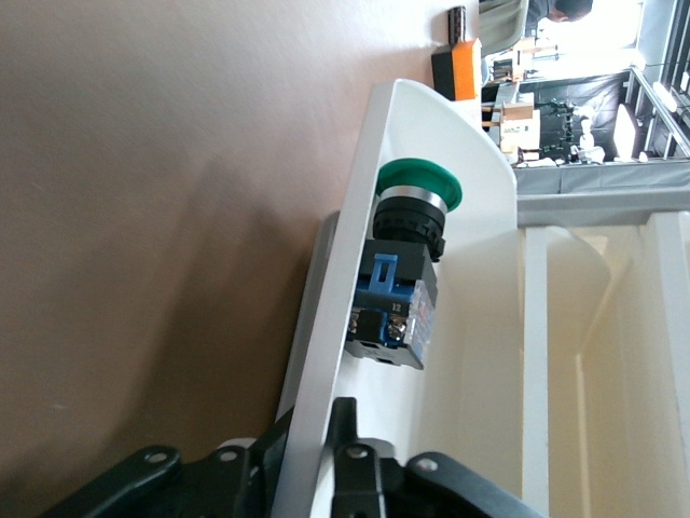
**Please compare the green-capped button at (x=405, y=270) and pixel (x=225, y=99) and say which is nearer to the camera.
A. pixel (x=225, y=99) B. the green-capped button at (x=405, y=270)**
B

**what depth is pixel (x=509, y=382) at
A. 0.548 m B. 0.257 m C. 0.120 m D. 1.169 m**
B

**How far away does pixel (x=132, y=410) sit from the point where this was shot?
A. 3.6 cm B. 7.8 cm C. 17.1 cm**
C

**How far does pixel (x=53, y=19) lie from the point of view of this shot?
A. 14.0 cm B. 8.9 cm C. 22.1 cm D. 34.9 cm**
A

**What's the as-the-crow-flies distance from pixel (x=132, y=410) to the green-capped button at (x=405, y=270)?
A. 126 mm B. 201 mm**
A

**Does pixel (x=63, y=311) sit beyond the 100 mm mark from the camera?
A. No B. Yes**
B

